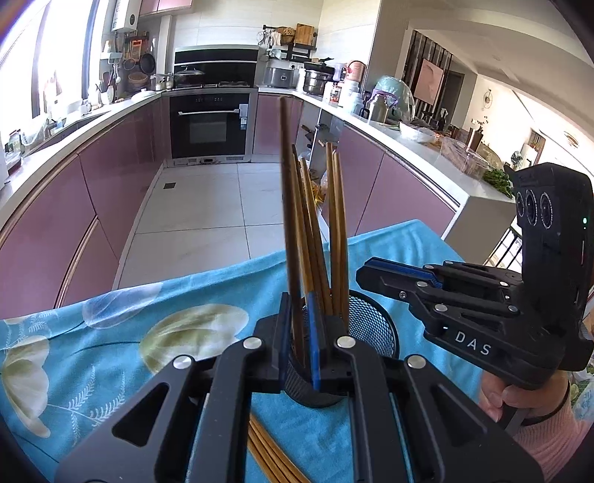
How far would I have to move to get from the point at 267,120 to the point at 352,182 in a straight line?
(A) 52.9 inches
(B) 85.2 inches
(A) 52.9 inches
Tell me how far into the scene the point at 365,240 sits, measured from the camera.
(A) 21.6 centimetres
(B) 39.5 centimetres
(B) 39.5 centimetres
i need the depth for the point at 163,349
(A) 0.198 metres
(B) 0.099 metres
(A) 0.198 metres
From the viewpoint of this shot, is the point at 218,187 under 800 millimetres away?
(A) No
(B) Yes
(A) No
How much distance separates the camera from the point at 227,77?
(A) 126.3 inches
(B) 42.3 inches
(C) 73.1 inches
(C) 73.1 inches
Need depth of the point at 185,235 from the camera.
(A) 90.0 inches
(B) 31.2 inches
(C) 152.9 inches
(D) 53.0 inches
(D) 53.0 inches
